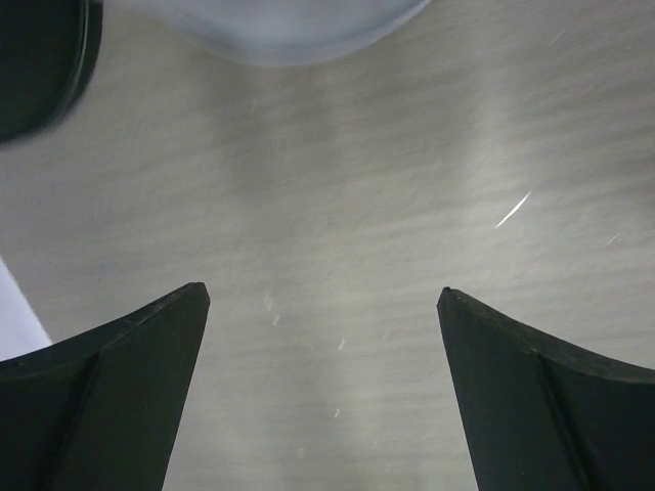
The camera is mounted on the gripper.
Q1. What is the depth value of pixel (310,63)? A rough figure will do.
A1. approximately 233 millimetres

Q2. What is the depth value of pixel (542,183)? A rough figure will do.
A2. approximately 233 millimetres

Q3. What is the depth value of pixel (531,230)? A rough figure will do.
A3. approximately 246 millimetres

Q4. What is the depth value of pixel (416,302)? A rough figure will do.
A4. approximately 284 millimetres

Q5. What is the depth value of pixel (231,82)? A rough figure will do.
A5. approximately 247 millimetres

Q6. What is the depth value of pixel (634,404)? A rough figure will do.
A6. approximately 55 millimetres

